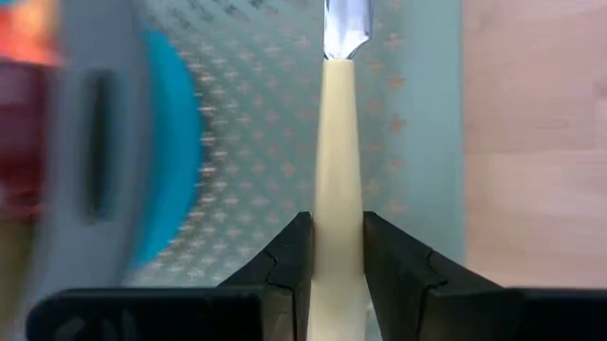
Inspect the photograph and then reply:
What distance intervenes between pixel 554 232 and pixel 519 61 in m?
0.13

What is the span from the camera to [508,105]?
9.00 inches

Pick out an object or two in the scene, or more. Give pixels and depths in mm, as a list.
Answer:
- slim cream-handled knife [339, 142]: 99 mm

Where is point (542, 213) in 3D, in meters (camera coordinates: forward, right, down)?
(0.219, 0.171, 0.029)

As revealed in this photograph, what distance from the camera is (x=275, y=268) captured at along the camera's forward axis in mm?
66

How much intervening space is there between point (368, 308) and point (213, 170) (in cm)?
10.2

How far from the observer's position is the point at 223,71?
0.16 meters

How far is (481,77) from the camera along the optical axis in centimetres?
23.7

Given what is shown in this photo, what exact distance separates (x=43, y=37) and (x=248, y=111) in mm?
82

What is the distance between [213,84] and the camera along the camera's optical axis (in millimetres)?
160

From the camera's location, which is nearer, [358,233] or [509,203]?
[358,233]

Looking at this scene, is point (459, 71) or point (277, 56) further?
point (277, 56)

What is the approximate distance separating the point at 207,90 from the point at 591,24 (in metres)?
0.26

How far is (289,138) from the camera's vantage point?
0.466 ft

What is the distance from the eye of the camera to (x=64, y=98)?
0.276 ft

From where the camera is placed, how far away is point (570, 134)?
0.694ft

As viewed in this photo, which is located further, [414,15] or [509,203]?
[509,203]

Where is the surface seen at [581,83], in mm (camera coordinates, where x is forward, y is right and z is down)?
(209, 190, -62)
